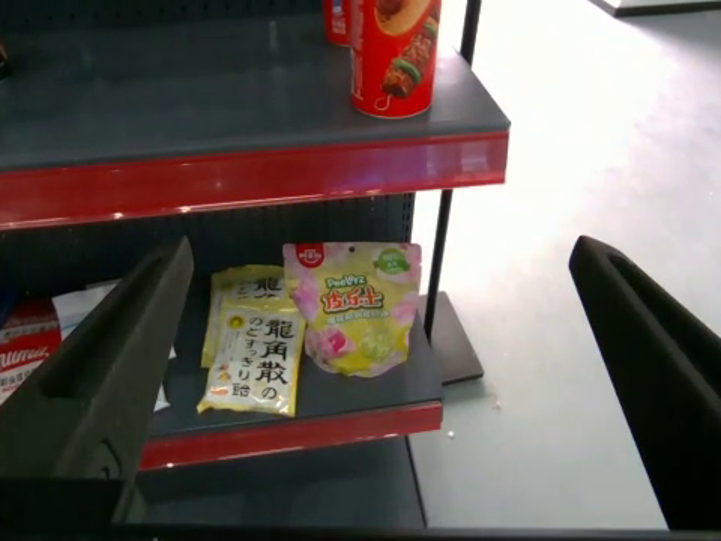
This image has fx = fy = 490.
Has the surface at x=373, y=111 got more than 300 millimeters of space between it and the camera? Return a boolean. true
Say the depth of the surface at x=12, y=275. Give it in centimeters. Estimated at 78.0 centimeters.
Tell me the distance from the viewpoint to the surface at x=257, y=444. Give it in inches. 26.3 inches or so.
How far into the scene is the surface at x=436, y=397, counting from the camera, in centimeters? Somewhere near 69.2 centimeters.
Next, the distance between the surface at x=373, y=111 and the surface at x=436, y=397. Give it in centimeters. About 44.0 centimeters.
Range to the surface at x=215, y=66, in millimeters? Somewhere near 464 millimeters.
